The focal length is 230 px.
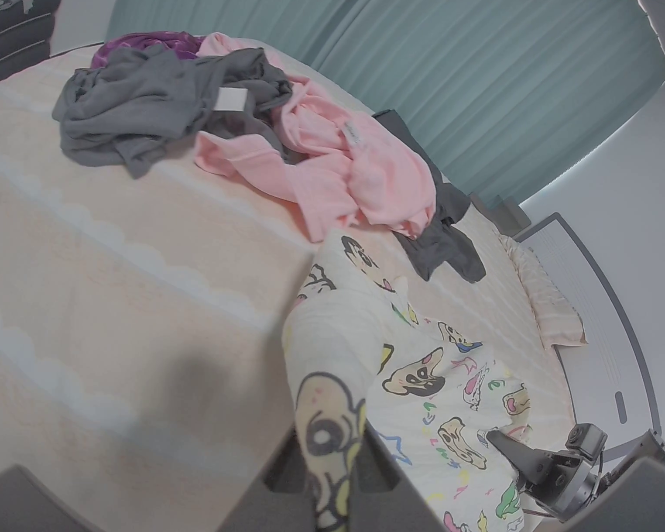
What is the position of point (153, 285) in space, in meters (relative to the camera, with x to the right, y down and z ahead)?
(-0.094, 0.008, 0.099)

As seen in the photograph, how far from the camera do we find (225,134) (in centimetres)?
18.1

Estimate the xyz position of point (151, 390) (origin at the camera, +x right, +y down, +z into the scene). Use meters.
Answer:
(-0.080, 0.053, 0.073)

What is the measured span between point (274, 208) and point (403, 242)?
0.178m

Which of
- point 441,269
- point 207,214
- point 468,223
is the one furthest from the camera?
point 468,223

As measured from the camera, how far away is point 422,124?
122.9 centimetres

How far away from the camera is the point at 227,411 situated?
0.088 m

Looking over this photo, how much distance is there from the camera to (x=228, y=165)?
0.167m

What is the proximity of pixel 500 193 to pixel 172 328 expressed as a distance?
2102mm

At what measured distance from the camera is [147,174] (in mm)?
132

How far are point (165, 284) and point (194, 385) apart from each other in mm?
55

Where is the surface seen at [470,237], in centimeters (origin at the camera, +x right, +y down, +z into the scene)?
(41.4, -9.3, 62.0)

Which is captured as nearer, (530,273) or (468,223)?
(468,223)

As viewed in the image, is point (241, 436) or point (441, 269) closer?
point (241, 436)

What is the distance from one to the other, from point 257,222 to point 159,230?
0.227 ft

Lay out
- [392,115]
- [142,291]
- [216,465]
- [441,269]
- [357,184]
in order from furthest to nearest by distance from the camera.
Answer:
[392,115]
[441,269]
[357,184]
[142,291]
[216,465]

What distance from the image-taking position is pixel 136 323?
0.278 feet

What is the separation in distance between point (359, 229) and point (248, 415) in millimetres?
204

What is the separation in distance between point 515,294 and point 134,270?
981 millimetres

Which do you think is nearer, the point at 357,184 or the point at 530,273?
the point at 357,184

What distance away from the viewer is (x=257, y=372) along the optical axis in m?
0.107

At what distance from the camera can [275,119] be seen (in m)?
0.212

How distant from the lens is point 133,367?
0.074m
